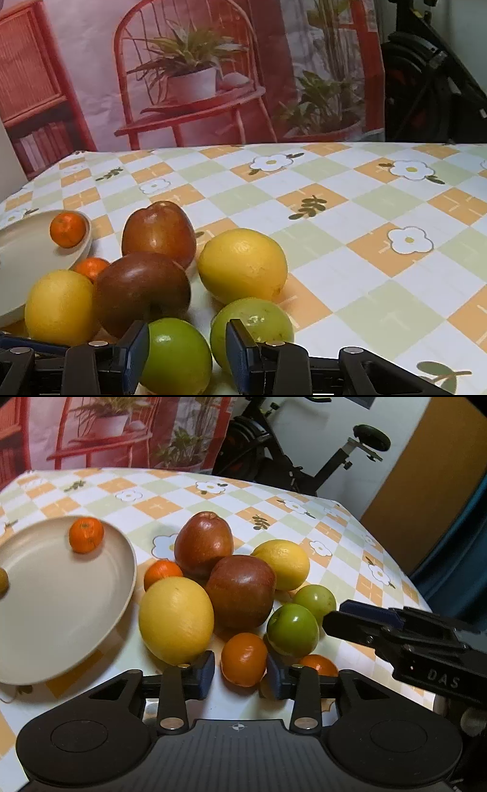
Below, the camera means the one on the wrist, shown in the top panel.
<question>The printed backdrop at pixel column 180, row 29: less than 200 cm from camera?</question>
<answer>yes</answer>
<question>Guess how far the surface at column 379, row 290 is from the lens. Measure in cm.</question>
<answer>Approximately 23.8 cm.</answer>
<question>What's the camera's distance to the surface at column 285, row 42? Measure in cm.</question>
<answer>The surface at column 285, row 42 sits about 103.6 cm away.</answer>
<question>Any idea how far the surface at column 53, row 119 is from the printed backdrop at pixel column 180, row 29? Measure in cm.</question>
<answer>Roughly 41.6 cm in a straight line.</answer>
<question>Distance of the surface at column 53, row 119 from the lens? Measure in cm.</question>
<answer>About 82.8 cm from the camera.</answer>
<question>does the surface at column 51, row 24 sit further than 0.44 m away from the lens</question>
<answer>yes</answer>
